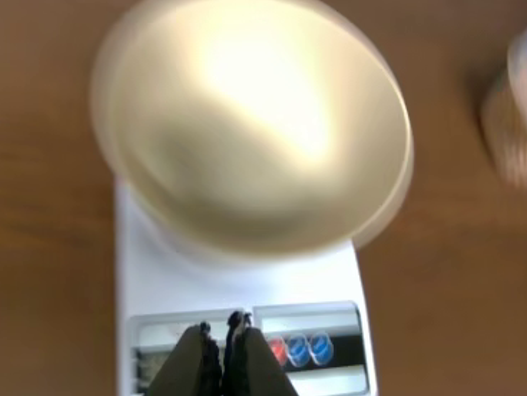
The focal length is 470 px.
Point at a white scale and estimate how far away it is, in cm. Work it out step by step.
Location: (179, 291)
Opposite edges: (118, 302), (364, 302)
Apparent span = 364 - 118 = 246 px
Physical span: about 15.3 cm
Distance from the camera = focal length * physical span / apparent span = 470 * 15.3 / 246 = 29.2 cm
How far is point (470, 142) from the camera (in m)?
0.392
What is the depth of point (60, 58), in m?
0.352
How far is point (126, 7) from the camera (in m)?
0.384
